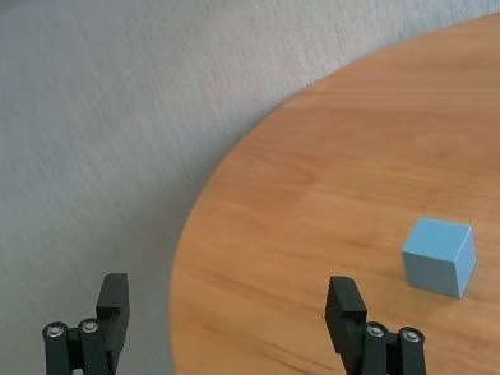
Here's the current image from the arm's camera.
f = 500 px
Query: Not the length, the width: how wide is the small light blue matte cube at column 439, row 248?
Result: approximately 4.4 cm
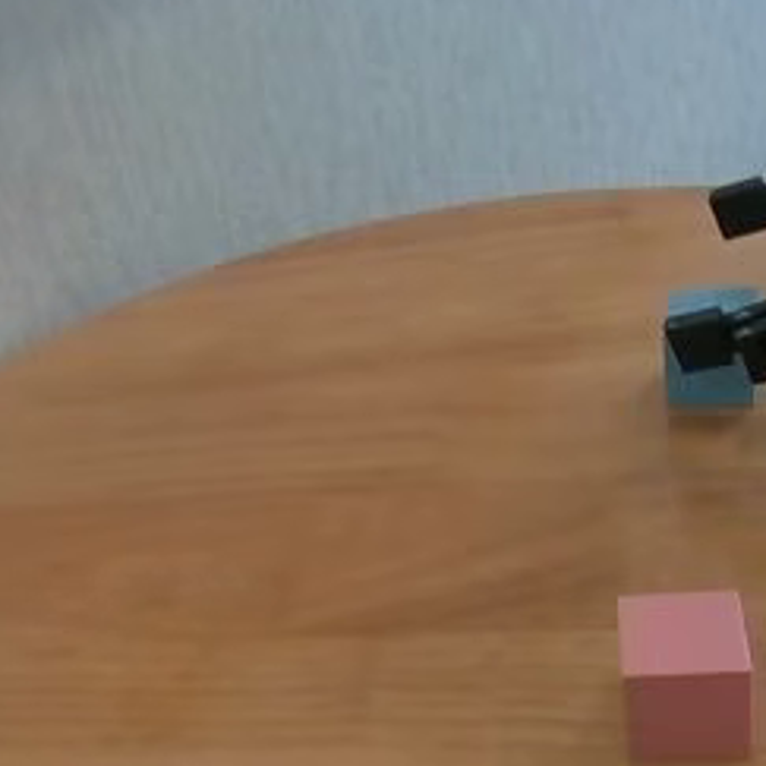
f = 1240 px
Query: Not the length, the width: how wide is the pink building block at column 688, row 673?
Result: approximately 3.0 cm
